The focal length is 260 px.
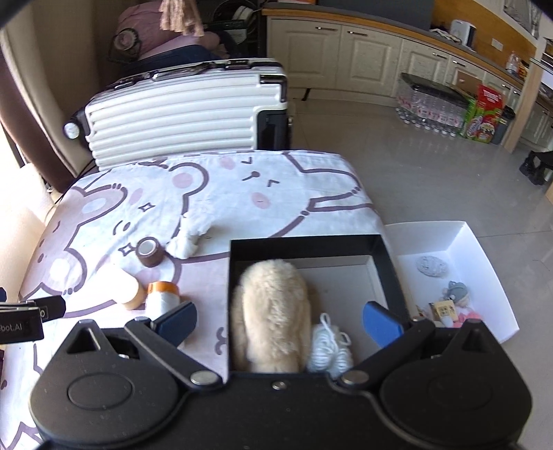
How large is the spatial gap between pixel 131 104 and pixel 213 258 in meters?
0.386

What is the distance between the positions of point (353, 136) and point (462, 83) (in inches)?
39.07

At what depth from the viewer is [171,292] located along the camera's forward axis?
30.5 cm

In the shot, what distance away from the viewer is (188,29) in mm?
308

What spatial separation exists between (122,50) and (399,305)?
88.6cm

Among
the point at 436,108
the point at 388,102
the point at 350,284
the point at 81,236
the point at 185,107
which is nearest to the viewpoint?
the point at 350,284

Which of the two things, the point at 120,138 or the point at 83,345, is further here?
the point at 120,138

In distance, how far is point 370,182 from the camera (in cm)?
80.3

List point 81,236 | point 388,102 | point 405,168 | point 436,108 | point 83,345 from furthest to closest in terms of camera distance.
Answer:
point 388,102 > point 436,108 > point 405,168 > point 81,236 > point 83,345

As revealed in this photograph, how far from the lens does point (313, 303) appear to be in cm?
33.7

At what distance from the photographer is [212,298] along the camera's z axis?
339mm

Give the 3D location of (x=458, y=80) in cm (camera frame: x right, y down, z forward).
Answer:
(109.6, -99.6, 108.5)

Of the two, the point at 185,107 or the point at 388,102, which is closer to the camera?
the point at 185,107

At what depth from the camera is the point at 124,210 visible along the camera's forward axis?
443mm

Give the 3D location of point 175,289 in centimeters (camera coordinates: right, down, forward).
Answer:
(-14.0, 6.4, 31.2)

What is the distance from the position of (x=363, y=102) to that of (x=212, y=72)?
3.680 feet

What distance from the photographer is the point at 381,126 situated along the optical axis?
3.637 feet

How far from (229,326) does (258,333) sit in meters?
0.032

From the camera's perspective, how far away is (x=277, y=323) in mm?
247

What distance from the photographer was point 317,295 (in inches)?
13.63

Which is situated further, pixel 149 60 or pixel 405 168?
pixel 405 168

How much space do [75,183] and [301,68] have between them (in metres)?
1.160

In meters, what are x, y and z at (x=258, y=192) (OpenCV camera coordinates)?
(-0.045, -0.091, 0.479)
